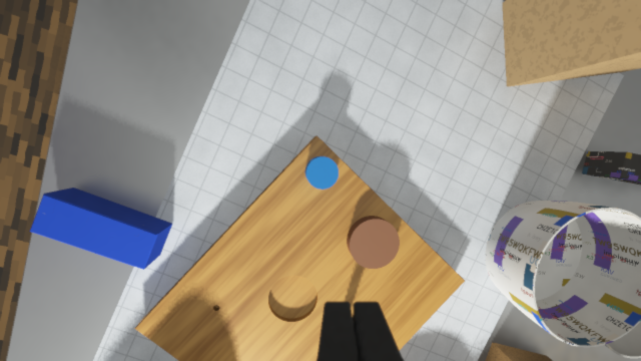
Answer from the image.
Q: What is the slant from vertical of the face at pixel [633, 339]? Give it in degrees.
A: 36°
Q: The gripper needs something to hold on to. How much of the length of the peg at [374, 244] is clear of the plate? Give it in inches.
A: 0.4 inches
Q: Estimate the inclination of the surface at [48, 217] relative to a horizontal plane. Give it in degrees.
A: 0°
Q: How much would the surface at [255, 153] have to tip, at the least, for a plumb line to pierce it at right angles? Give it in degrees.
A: 0°
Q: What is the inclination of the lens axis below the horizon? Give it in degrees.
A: 81°
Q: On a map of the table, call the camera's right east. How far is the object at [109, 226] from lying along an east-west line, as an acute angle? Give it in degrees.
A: 23°
